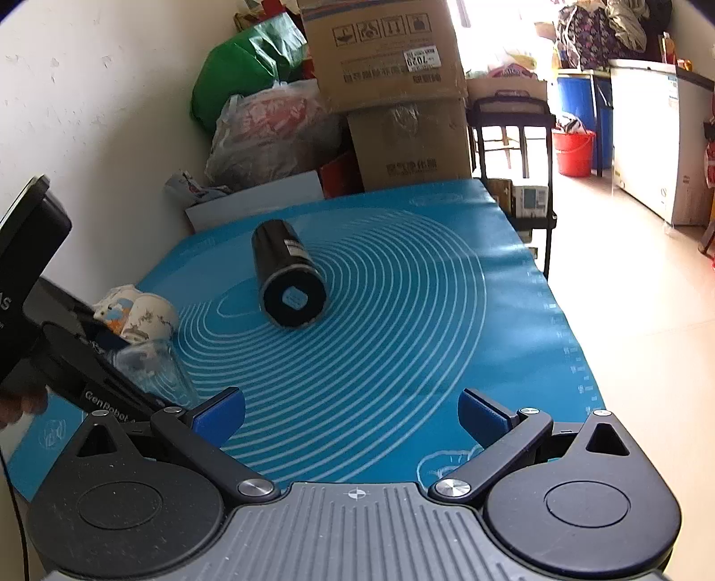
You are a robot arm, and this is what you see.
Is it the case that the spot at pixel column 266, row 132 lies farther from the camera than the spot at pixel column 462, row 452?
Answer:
yes
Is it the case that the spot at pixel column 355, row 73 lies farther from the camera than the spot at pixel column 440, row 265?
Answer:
yes
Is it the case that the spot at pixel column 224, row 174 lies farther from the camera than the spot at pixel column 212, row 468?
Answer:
yes
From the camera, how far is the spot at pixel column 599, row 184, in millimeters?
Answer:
It's about 1550 mm away.
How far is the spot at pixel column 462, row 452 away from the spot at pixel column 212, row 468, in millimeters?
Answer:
About 167 mm apart.
